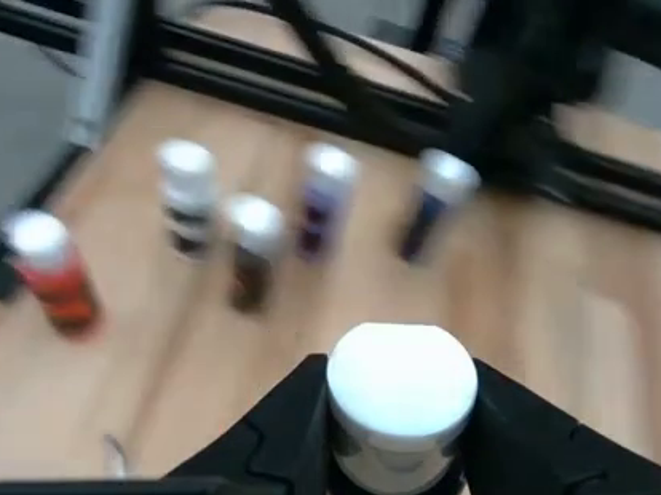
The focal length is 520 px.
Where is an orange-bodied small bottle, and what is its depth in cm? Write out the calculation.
Location: (50, 264)
Endpoints: (27, 286), (80, 258)
Span in pixels = sqrt((80 - 27)**2 + (286 - 258)**2) = 60 px
Real span ~ 3.4 cm
Depth = focal length * real span / span in pixels = 520 * 3.4 / 60 = 29.5 cm
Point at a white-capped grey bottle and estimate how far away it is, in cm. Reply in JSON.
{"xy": [401, 374], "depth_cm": 8.9}
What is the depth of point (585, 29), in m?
0.382
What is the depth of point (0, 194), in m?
1.344
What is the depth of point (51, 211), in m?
0.407
